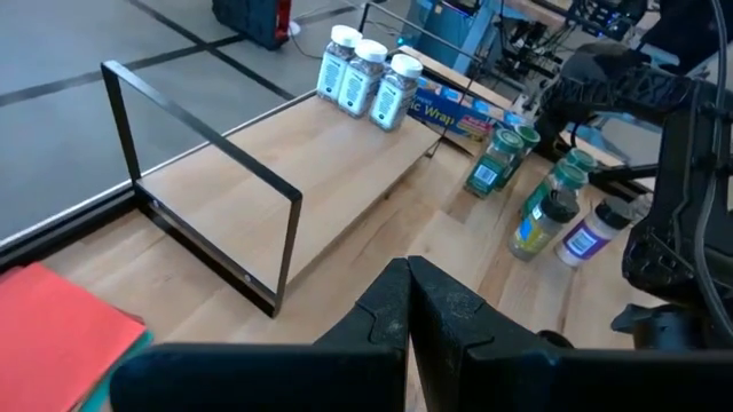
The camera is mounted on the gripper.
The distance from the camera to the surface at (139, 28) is 216 centimetres.
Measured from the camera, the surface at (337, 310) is 40 centimetres away.
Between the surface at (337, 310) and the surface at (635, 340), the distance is 27 centimetres.
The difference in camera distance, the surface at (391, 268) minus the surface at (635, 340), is -19 centimetres.
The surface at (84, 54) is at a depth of 186 centimetres.
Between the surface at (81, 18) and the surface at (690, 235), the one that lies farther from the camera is the surface at (81, 18).
